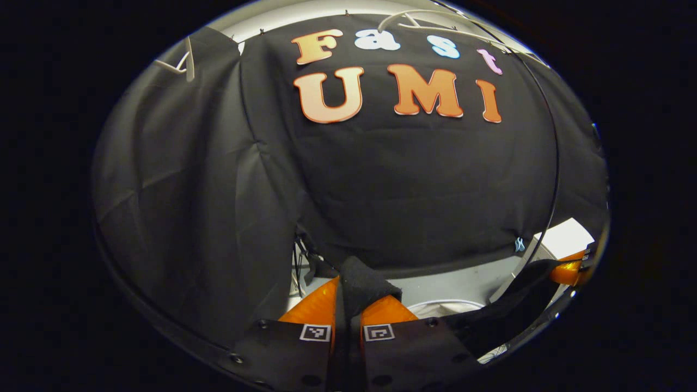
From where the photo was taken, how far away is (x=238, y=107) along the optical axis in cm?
59.5

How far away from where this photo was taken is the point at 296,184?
872 mm

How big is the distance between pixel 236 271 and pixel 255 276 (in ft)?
0.41

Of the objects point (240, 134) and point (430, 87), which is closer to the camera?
point (430, 87)

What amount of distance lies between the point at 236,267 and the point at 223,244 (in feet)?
0.48

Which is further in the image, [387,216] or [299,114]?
[387,216]

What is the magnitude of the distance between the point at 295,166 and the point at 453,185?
2.653 ft

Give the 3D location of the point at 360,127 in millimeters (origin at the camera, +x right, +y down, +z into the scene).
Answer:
(51, -343, 681)

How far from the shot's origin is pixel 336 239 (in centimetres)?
103.1

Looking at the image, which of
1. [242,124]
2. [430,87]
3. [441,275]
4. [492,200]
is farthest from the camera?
[441,275]

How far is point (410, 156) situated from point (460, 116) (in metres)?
0.35

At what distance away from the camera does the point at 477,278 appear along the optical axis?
0.88 metres

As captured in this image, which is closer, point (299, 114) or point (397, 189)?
point (299, 114)

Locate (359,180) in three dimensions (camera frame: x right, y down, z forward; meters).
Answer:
(0.052, -0.095, 0.809)

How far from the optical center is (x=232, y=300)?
1.798 feet

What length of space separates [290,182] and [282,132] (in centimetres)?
28.7

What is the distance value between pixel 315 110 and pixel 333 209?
57.2 centimetres

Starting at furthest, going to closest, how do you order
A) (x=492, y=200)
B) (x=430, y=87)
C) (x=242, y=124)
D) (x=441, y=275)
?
1. (x=441, y=275)
2. (x=492, y=200)
3. (x=242, y=124)
4. (x=430, y=87)

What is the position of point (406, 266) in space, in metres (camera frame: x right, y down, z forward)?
(0.397, 0.526, 1.054)

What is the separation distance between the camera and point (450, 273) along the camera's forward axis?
3.278 ft

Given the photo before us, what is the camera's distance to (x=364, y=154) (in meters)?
0.74

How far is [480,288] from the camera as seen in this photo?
0.80 meters

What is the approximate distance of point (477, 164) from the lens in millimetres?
693
